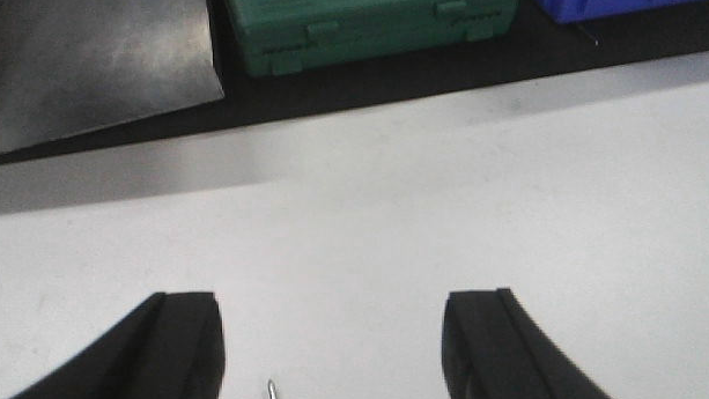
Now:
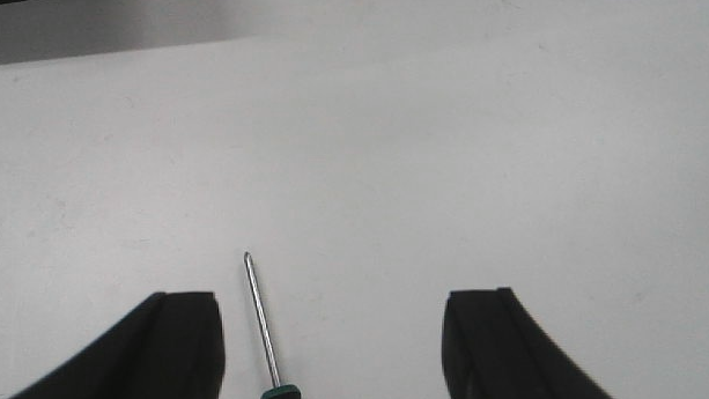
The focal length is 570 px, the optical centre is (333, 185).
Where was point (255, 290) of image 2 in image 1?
out of view
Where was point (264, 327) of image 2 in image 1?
out of view
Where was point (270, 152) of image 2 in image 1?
[292, 284]
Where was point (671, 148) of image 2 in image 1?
[662, 281]
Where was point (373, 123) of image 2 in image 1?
[385, 257]
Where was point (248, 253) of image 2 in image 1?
[271, 381]
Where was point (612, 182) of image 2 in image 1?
[609, 313]
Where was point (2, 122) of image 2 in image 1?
[58, 259]
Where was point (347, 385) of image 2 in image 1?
out of view
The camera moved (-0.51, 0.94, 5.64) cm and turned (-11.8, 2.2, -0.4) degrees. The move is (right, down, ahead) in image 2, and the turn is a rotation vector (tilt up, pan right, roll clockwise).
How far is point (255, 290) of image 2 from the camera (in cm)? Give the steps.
Match in image 1: out of view, so can't triangulate
Estimated depth ≈ 40.1 cm
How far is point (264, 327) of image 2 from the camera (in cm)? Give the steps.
Match in image 1: out of view, so can't triangulate
Estimated depth ≈ 38.7 cm
